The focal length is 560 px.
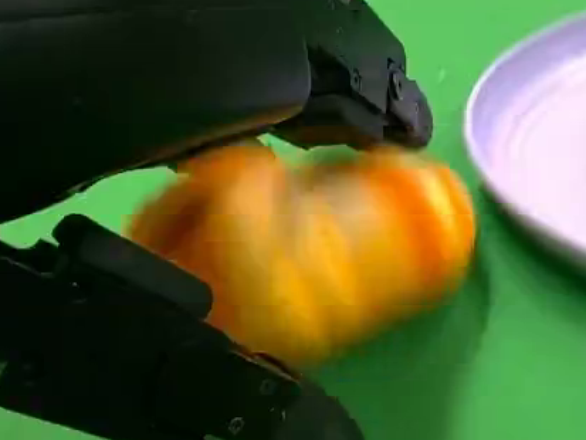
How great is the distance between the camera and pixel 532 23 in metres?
0.322

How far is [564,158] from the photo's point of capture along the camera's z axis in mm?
204

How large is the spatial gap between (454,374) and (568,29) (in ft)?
0.557

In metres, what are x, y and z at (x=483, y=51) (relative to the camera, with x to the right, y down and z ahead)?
(0.104, -0.092, 0.307)

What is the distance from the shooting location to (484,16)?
1.139 ft

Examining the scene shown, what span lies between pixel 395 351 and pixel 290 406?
62 millimetres

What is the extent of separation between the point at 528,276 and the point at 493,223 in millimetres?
29

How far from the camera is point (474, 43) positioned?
0.318 m

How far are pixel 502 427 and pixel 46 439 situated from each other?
0.443ft

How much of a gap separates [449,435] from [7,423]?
14.0 centimetres

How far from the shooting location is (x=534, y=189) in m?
0.194

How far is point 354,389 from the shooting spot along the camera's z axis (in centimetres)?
15.4

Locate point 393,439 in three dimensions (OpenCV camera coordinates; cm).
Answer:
(2.6, 5.7, 13.9)

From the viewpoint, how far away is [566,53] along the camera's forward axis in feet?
0.785

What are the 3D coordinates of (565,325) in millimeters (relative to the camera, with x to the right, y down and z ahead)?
(77, 30, 152)

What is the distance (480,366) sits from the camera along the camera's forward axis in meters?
0.149

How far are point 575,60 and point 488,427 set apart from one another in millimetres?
177

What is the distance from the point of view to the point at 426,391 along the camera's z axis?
14.8cm
